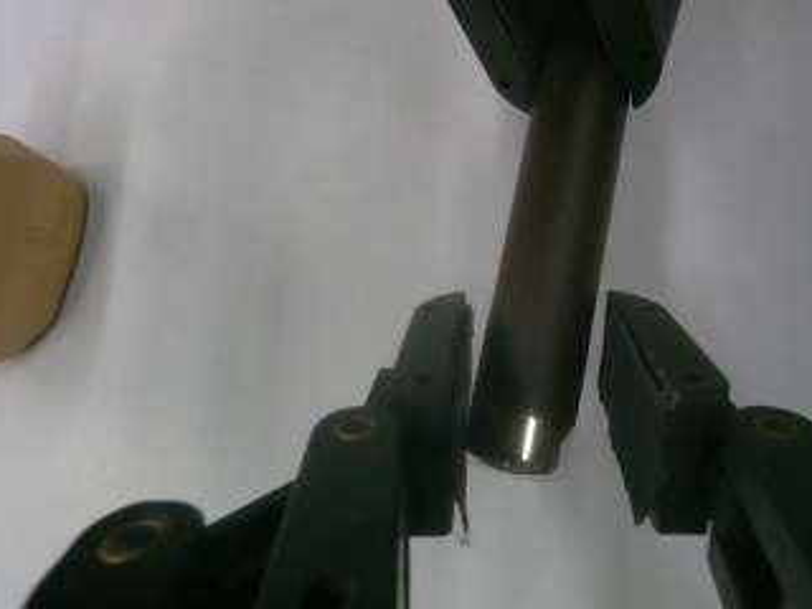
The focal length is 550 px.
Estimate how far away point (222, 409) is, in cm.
17.0
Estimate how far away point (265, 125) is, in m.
0.191
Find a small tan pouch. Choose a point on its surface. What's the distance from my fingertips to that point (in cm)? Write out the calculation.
Where the fingertips would meet: pixel (530, 341), depth ≈ 11.4 cm
Small tan pouch: pixel (13, 196), depth ≈ 18.0 cm
Ahead = object depth - fingertip depth = 18.0 - 11.4 = 6.6 cm
Right of the fingertips ≈ -16.4 cm
Down from the fingertips ≈ -4.3 cm
Straight-line distance = √(ahead² + right² + down²) = √(6.6² + (-16.4)² + (-4.3)²) = 18.2 cm
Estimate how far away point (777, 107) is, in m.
0.141
